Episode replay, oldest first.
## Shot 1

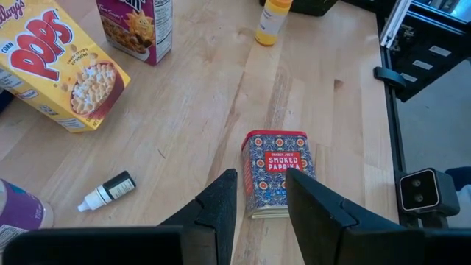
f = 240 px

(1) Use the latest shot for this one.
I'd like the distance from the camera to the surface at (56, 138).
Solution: roughly 24 centimeters
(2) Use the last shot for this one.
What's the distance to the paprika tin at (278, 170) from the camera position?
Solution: roughly 23 centimeters
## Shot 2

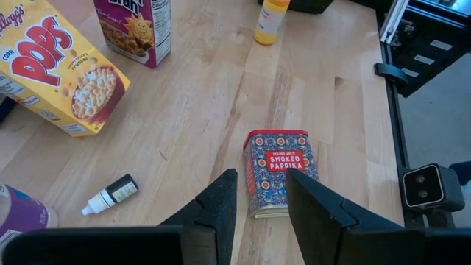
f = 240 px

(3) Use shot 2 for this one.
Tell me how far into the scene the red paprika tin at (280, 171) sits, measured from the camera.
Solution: roughly 23 centimeters
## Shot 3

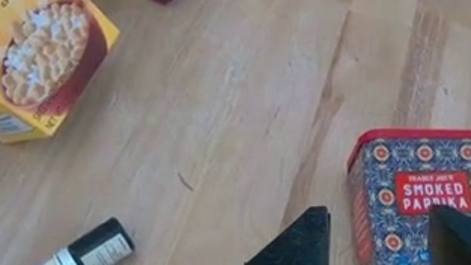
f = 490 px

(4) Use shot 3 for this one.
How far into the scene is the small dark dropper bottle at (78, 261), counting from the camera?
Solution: roughly 23 centimeters
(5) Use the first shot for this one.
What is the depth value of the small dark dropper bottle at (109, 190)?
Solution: roughly 21 centimeters
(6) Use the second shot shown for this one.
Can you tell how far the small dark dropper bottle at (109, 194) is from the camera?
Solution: roughly 21 centimeters
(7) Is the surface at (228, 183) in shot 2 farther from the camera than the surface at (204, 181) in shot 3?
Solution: no
